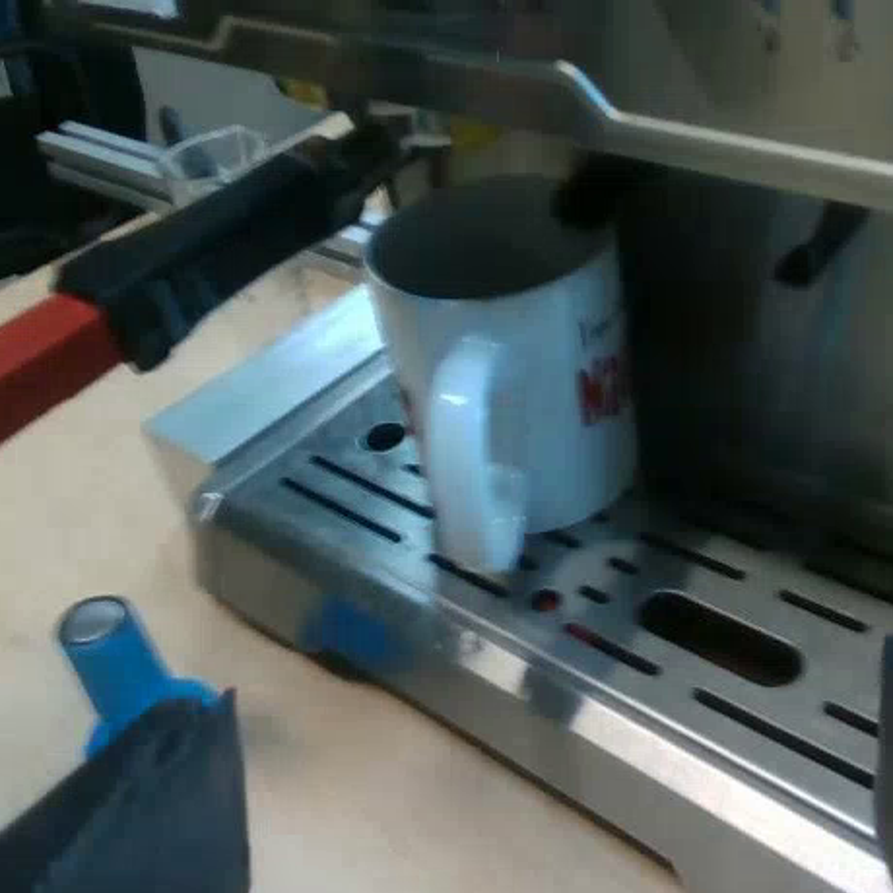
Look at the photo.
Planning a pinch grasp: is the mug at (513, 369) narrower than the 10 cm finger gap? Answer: Yes
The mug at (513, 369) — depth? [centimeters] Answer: ~36.0 cm
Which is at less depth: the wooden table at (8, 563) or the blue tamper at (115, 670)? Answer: The blue tamper
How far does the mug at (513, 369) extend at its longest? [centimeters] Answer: ~12.0 cm
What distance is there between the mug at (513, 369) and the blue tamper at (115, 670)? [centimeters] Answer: ~16.2 cm
